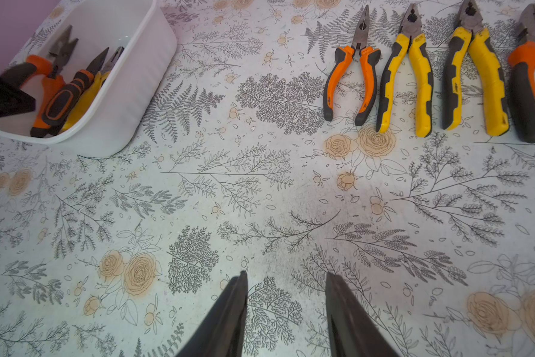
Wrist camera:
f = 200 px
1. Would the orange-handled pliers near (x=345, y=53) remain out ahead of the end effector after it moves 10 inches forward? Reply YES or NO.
NO
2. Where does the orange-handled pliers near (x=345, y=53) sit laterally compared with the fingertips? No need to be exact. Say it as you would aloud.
three inches right
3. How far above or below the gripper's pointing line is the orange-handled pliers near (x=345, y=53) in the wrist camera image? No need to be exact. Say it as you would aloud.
four inches up
